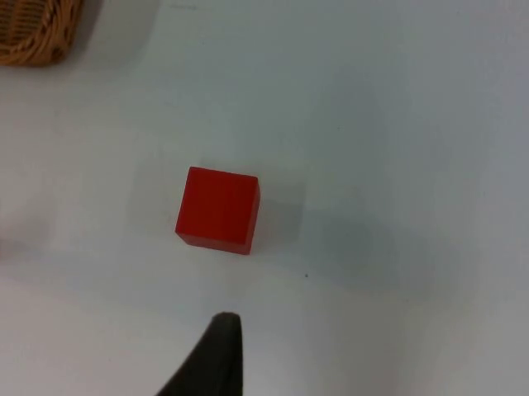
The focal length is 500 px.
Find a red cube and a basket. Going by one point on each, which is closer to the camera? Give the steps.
Red cube: at (217, 216), depth ≈ 33.4 cm
Basket: at (30, 20), depth ≈ 42.4 cm
Depths: 33.4 < 42.4
Closer to the camera: red cube
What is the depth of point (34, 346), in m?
0.365
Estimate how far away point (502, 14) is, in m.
0.428
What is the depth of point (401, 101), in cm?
40.8
